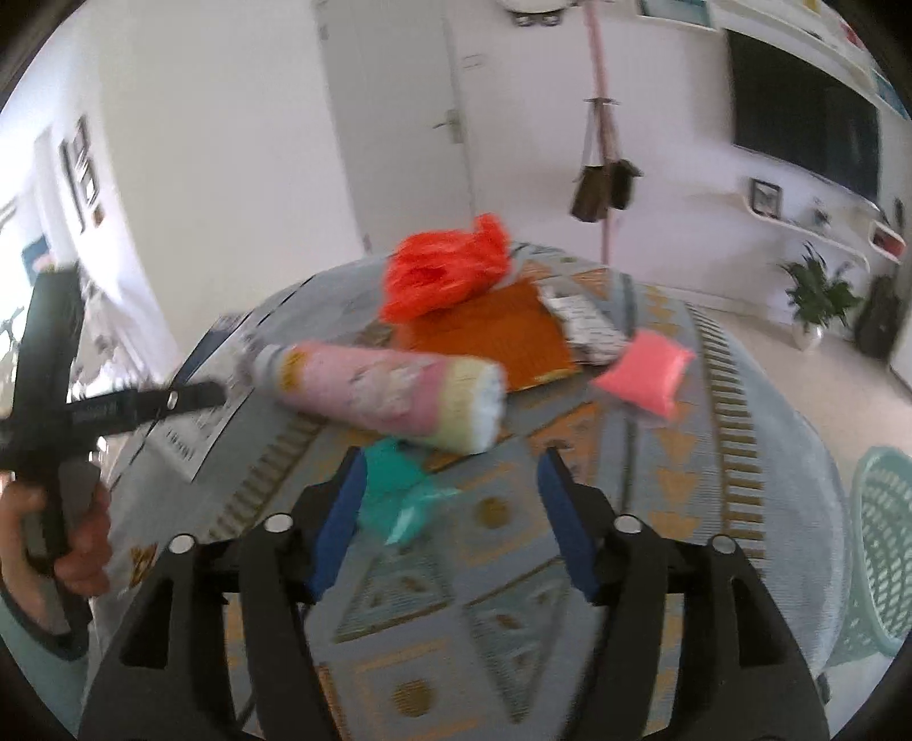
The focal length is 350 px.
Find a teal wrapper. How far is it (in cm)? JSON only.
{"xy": [394, 491], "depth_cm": 16.9}
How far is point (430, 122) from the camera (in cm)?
148.6
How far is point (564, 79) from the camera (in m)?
1.112
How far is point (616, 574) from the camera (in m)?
0.062
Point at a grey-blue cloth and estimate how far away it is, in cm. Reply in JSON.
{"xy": [741, 456], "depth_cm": 15.3}
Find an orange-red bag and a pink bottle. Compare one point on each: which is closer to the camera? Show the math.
Orange-red bag: at (445, 274), depth ≈ 22.1 cm
Pink bottle: at (388, 394), depth ≈ 17.7 cm
Comparison: 17.7 < 22.1
Closer: pink bottle
